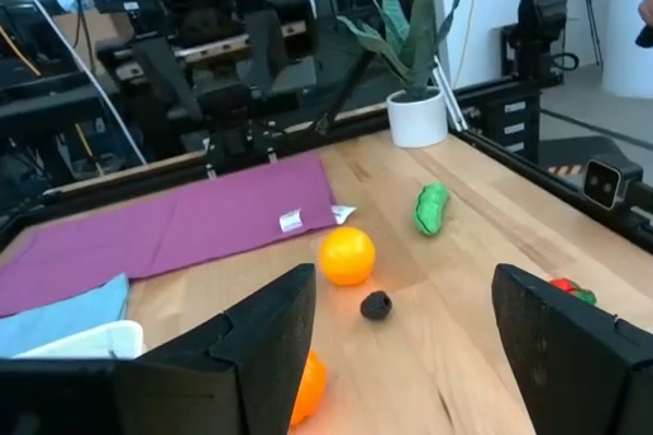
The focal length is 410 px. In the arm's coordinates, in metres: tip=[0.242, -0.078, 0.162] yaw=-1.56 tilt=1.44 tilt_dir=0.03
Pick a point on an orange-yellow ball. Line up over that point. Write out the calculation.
Orange-yellow ball: at (348, 249)
Where the gripper would land: below the image
Gap right in the image: about -0.054 m
Gap up in the image: about 0.230 m
Image right, in the arm's axes = (cos(yaw), sin(yaw)) = (cos(-1.56), sin(-1.56)) = (0.011, -1.000)
Image up, in the arm's axes = (-sin(yaw), cos(yaw)) = (1.000, 0.011)
Move = gap right * image right + gap up * image up = -0.054 * (0.011, -1.000) + 0.230 * (1.000, 0.011) = (0.229, 0.057) m
Goal = tip + move = (0.242, -0.078) + (0.229, 0.057) = (0.471, -0.021) m
Length of the move = sqrt(0.229^2 + 0.057^2) = 0.236 m
Lined up already (within 0.02 m)? 0.236 >= 0.02, so no
